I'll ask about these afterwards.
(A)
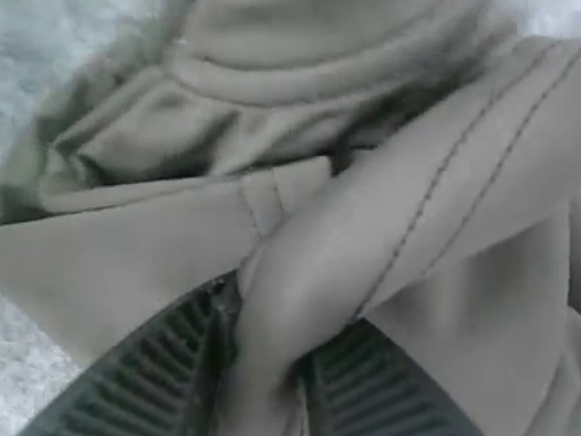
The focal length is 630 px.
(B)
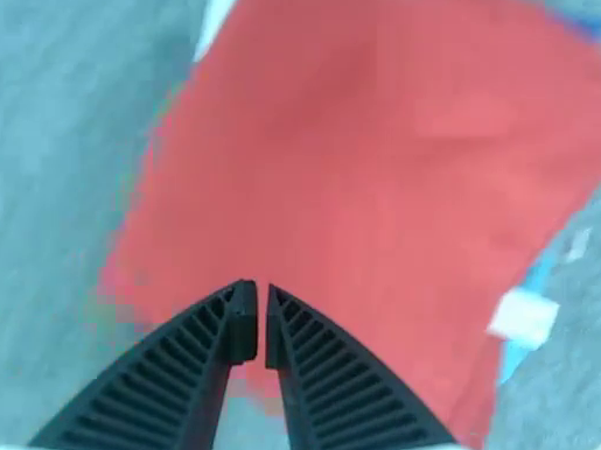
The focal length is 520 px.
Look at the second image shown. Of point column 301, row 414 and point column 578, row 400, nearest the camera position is point column 301, row 414.
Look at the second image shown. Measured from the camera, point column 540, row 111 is 8.6 inches away.
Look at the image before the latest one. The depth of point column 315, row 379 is 4.1 inches.
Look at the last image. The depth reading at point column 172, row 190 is 7.7 inches.
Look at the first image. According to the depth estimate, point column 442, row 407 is 3.7 inches from the camera.
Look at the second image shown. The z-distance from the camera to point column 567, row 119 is 8.6 inches.
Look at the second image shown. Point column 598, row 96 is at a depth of 8.8 inches.
